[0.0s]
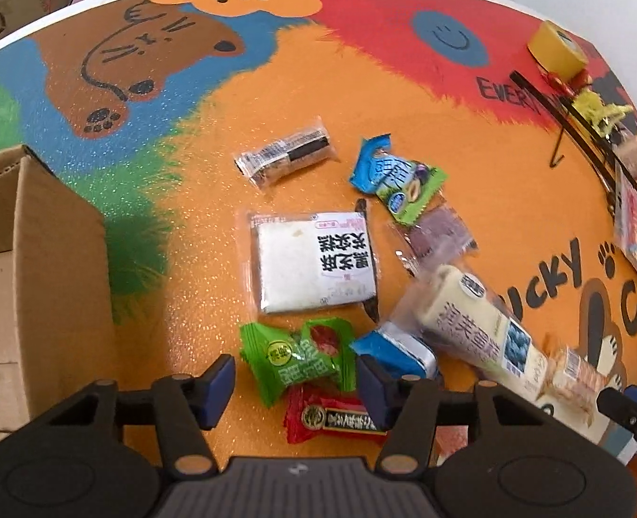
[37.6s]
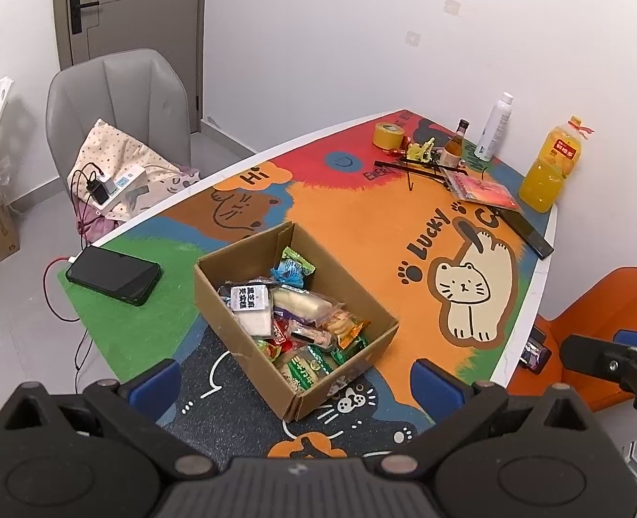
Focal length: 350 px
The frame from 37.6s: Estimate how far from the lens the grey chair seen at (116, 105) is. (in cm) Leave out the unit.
93.3

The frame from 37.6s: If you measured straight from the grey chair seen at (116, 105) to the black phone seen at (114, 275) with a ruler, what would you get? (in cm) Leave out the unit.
77.7

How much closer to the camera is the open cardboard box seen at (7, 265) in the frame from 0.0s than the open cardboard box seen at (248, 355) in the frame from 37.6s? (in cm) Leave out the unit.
20.7

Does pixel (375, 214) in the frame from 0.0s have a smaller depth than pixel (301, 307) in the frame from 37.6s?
yep

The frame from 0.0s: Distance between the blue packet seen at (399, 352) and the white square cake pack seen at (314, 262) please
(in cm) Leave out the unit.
6.7

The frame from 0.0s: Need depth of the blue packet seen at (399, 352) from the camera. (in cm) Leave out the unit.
18.3

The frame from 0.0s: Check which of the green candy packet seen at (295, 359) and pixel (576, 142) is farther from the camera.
pixel (576, 142)

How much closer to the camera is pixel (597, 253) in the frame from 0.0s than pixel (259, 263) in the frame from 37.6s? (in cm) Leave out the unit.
20.7

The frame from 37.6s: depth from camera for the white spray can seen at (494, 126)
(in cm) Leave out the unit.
93.4

